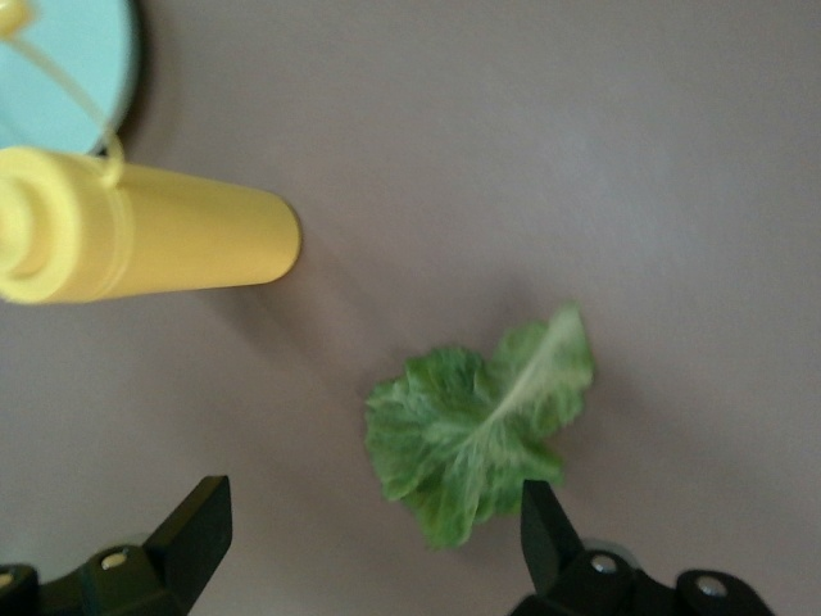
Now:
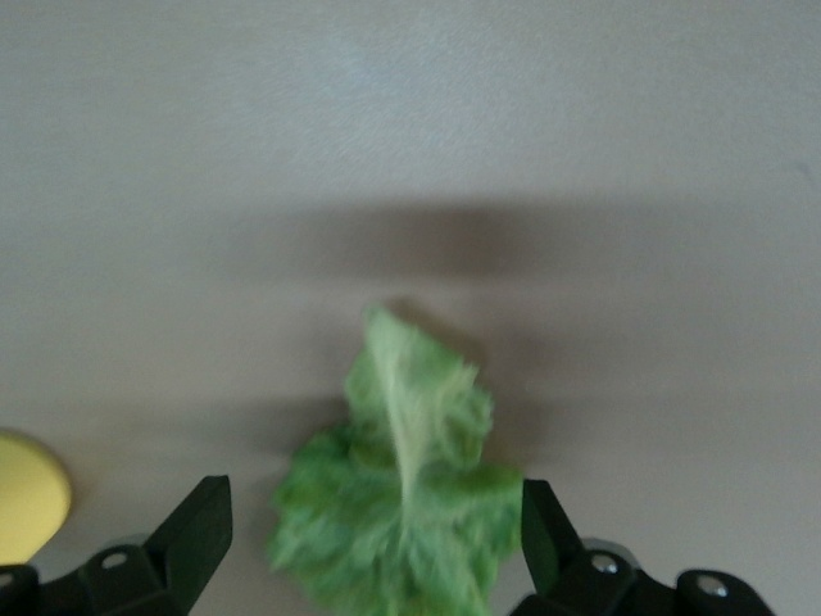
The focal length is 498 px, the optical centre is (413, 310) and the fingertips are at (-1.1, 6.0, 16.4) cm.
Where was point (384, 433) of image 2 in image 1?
[508, 375]
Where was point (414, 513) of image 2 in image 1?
[481, 436]
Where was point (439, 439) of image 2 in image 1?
[535, 403]
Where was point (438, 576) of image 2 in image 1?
[459, 485]
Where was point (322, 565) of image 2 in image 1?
[391, 426]
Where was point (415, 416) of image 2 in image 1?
[540, 378]
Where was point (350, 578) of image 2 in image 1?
[404, 445]
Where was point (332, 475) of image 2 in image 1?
[450, 378]
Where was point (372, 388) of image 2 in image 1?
[524, 346]
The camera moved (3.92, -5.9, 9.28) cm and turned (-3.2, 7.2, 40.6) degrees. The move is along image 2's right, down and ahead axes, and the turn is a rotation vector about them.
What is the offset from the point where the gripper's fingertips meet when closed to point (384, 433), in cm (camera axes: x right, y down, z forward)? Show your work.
Same point in image 1: (508, 375)
Lens distortion: small
Without the rotation = (508, 375) rotated by (3.2, -7.2, -40.6) degrees = (459, 293)
Shift in y = 293 - 433 = -140 px
Pixels from centre = 293 - 310 = -17 px
Depth = (focal length * move down - pixels from centre * move ahead) / shift = (498 * (-5.9) - (-17) * 9.28) / (-140) = (-2938.2 - (-157.76)) / (-140) = -2780.44 / (-140) = 19.9 cm
Right of the camera = (x - centre x) * depth / focal length = (384 - 413) * 19.9 / 498 = -1.2 cm
Down from the camera = (y - centre y) * depth / focal length = (433 - 310) * 19.9 / 498 = 4.9 cm
From the fingertips = (right, down, depth) - fingertips = (-1.2, 4.9, 19.9) - (-1.1, 6.0, 16.4) = (-0.1, -1.1, 3.5) cm
Between the fingers? no
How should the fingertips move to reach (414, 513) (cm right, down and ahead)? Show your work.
Same point in image 1: (481, 436)
Lens distortion: small
Without the rotation = (481, 436) rotated by (3.2, -7.2, -40.6) degrees = (477, 356)
Shift in y = 356 - 513 = -157 px
Pixels from centre = 356 - 310 = 46 px
Depth = (focal length * move down - pixels from centre * move ahead) / shift = (498 * (-5.9) - 46 * 9.28) / (-157) = (-2938.2 - 426.88) / (-157) = -3365.08 / (-157) = 21.4 cm
Right of the camera = (x - centre x) * depth / focal length = (414 - 413) * 21.4 / 498 = 0.0 cm
Down from the camera = (y - centre y) * depth / focal length = (513 - 310) * 21.4 / 498 = 8.7 cm
From the fingertips = (right, down, depth) - fingertips = (0.0, 8.7, 21.4) - (-1.1, 6.0, 16.4) = (1.1, 2.7, 5.0) cm
Between the fingers? no
